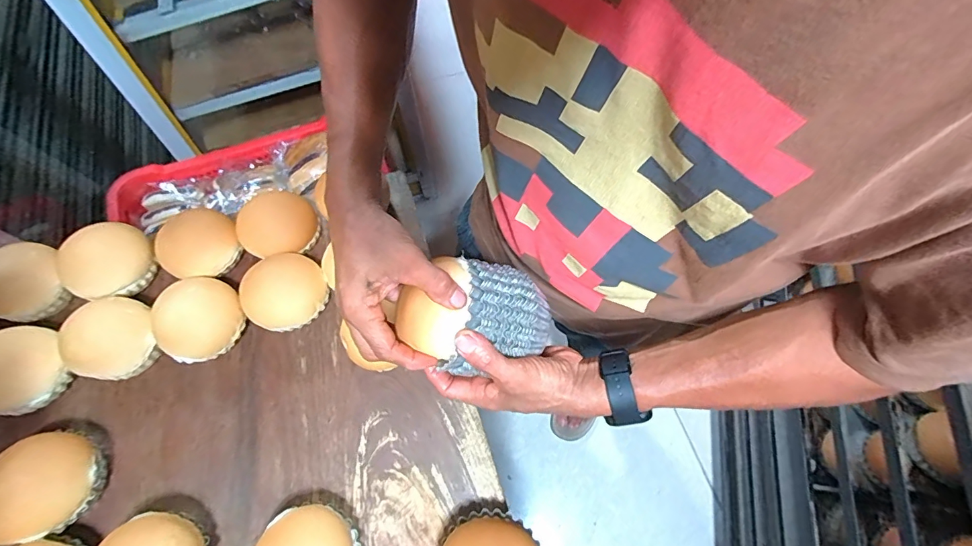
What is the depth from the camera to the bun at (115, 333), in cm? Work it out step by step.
Opposite edges: (58, 340), (156, 341)
Real size across the line of sight ≈ 11.1 cm
Apparent size = √((156 - 58)² + (341 - 340)²) = 98 px
Focal length ≈ 430 px
Depth = focal length · real size / apparent size = 430 · 11.1 / 98 = 48.7 cm
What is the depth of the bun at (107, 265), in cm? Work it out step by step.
Opposite edges: (56, 264), (156, 264)
Real size across the line of sight ≈ 12.0 cm
Apparent size = 156 - 56 = 100 px
Depth = focal length · real size / apparent size = 430 · 12.0 / 100 = 51.6 cm
